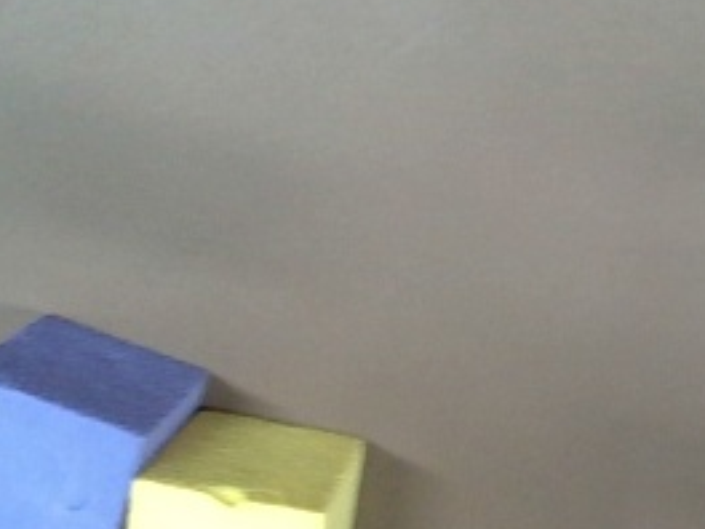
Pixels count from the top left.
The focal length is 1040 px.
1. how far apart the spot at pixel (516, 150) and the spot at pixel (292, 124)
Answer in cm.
I get 7.1 cm.
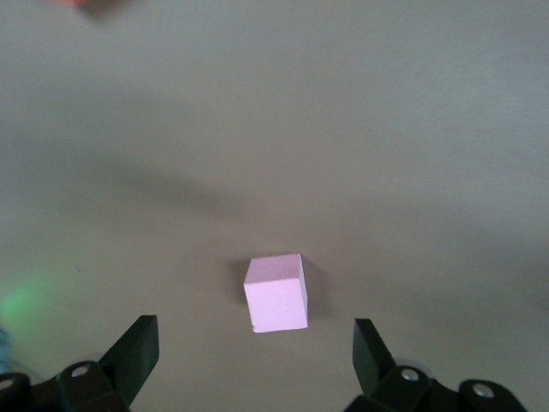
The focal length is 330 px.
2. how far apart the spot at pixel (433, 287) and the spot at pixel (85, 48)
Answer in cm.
I get 46.5 cm.
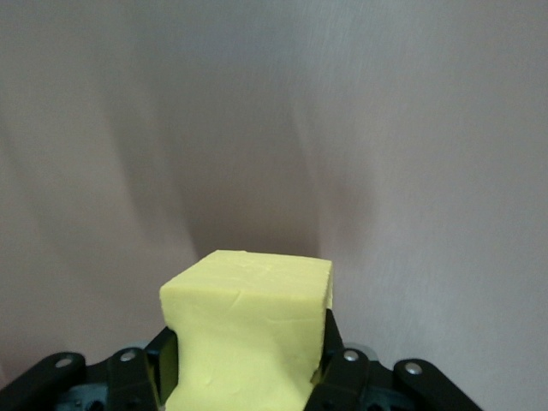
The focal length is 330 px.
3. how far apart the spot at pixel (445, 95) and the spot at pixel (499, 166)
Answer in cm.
I get 4.7 cm.
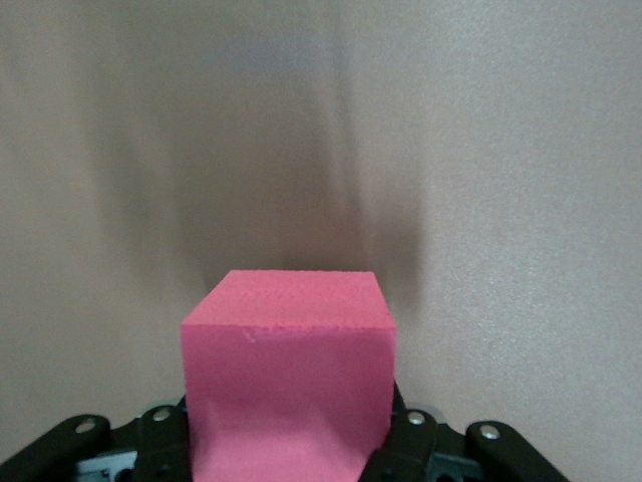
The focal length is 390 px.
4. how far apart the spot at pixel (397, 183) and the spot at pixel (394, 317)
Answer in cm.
I get 5.9 cm.
